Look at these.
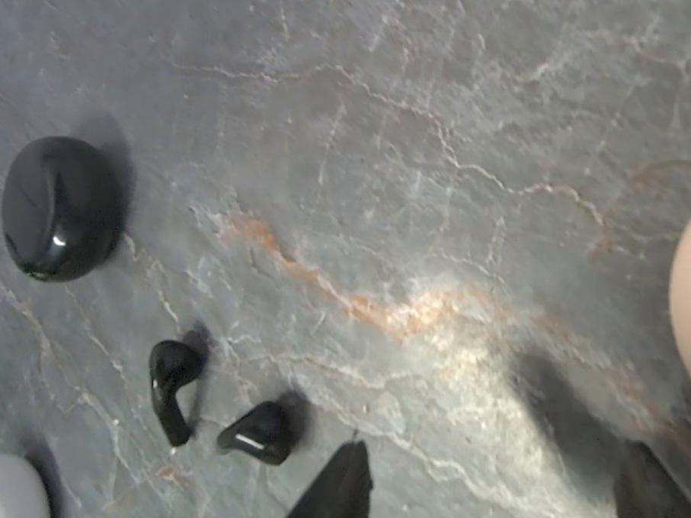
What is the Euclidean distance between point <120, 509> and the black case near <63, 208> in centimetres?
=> 10.4
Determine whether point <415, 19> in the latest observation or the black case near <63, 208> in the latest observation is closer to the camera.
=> point <415, 19> in the latest observation
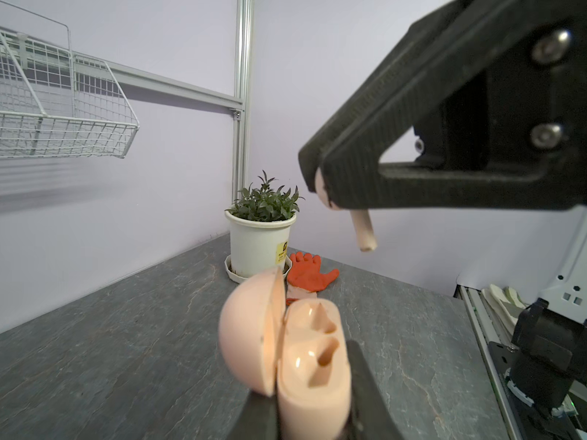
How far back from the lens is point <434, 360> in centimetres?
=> 41.2
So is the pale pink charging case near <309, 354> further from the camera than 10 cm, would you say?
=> Nope
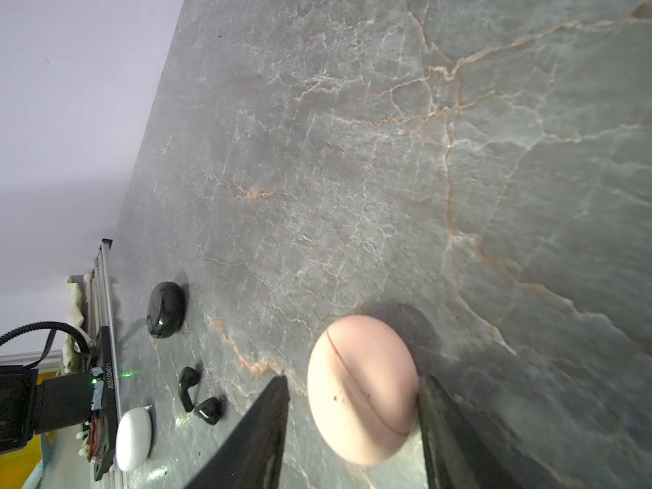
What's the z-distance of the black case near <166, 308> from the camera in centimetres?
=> 26.6
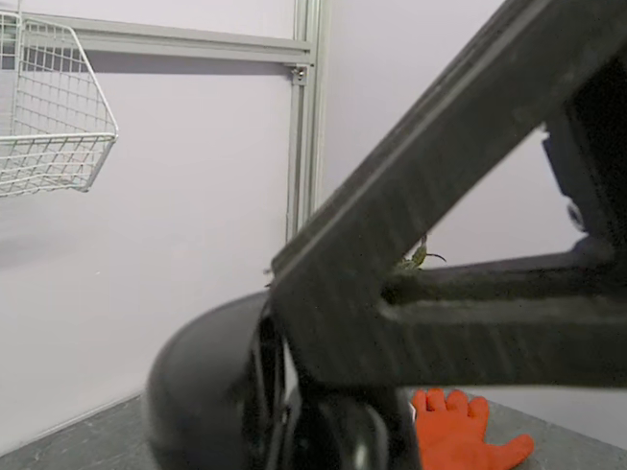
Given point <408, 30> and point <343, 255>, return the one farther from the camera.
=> point <408, 30>
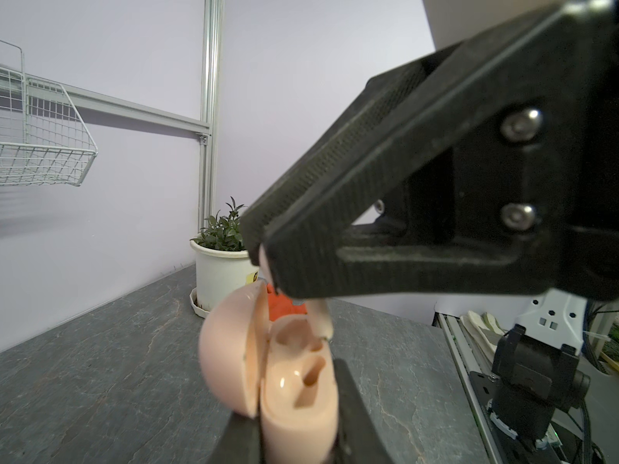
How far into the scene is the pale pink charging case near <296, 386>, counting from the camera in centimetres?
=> 6.9
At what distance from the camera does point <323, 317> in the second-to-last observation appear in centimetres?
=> 9.1
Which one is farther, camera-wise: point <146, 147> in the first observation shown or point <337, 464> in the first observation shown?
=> point <146, 147> in the first observation shown
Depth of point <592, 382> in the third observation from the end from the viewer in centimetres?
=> 7.0
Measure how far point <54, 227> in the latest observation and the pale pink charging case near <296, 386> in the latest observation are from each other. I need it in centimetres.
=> 60.3
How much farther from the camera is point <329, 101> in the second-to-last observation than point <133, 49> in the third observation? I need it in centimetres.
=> 48.4
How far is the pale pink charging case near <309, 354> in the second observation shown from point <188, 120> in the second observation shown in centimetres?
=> 71.0
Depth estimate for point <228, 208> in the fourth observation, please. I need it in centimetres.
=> 89.4
